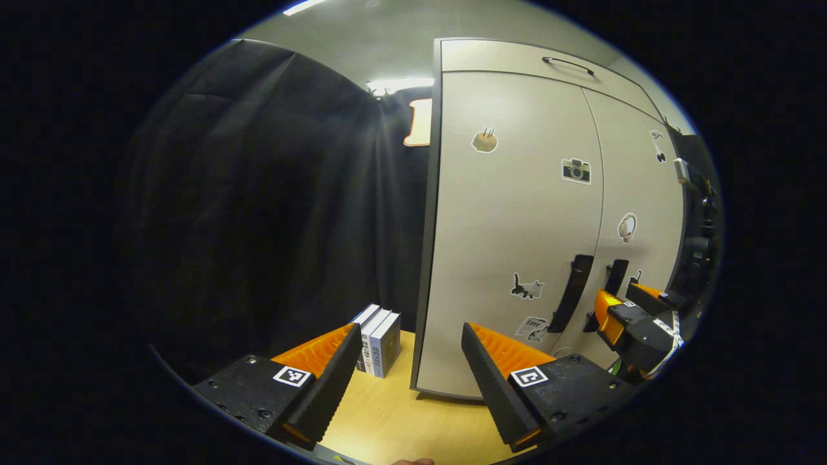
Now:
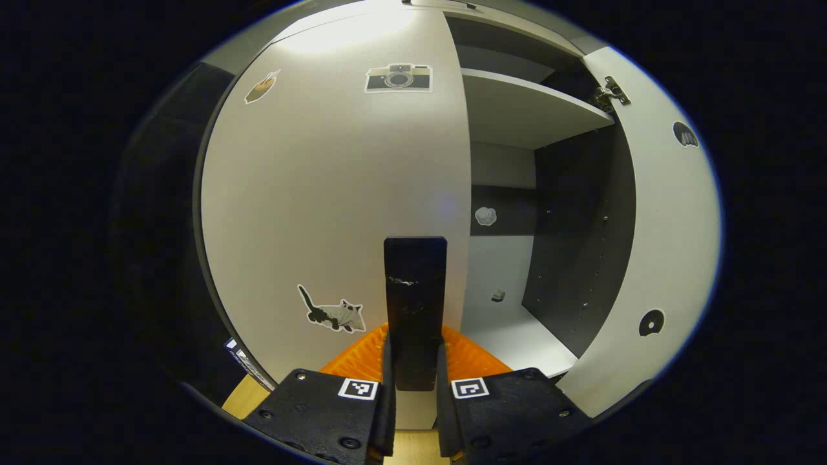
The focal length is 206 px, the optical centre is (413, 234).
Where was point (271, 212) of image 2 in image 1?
[511, 236]
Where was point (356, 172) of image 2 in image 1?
[558, 224]
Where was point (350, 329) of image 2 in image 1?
[533, 299]
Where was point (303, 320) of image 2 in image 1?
[507, 295]
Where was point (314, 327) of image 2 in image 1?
[512, 298]
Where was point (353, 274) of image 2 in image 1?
[546, 270]
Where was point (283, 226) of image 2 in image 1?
[518, 244]
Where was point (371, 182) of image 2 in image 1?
[563, 230]
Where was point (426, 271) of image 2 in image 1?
[583, 270]
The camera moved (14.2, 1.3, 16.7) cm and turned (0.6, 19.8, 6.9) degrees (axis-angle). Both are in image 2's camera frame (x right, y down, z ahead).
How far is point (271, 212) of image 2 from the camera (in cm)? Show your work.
Match in image 1: (511, 236)
Lens distortion: too large to triangulate
Depth by eye ~ 12.5 cm
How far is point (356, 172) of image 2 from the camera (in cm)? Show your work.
Match in image 1: (558, 224)
Lens distortion: too large to triangulate
Depth by eye ~ 12.2 cm
